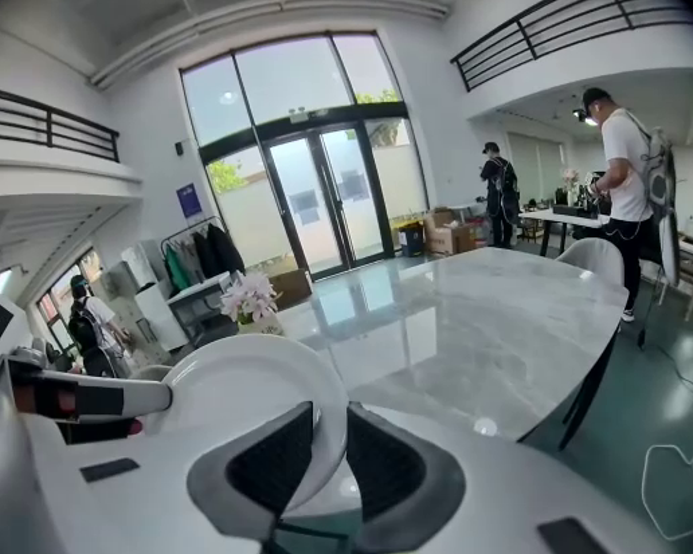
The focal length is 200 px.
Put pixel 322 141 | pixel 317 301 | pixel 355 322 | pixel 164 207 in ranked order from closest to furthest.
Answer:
1. pixel 355 322
2. pixel 317 301
3. pixel 164 207
4. pixel 322 141

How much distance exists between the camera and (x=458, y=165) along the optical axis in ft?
10.690

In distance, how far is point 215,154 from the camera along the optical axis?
2556mm

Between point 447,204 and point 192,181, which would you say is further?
point 447,204

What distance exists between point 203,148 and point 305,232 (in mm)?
2101

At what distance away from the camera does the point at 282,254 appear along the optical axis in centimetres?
319.8

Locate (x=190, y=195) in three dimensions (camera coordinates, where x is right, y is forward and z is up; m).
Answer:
(-2.160, 2.357, 1.225)

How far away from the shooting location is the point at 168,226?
2331mm

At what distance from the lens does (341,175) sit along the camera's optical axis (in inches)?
124.93

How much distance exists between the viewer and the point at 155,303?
212.1 centimetres

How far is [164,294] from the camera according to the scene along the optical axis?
219.5cm

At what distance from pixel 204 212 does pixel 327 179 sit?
1889 millimetres

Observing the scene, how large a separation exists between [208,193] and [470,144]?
4470 millimetres

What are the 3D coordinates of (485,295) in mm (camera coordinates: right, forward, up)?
(369, 486, -41)

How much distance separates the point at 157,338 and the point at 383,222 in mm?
4040

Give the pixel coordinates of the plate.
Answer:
(239, 384)

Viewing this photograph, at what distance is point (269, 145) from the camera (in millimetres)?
2790

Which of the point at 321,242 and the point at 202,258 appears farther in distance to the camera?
the point at 321,242
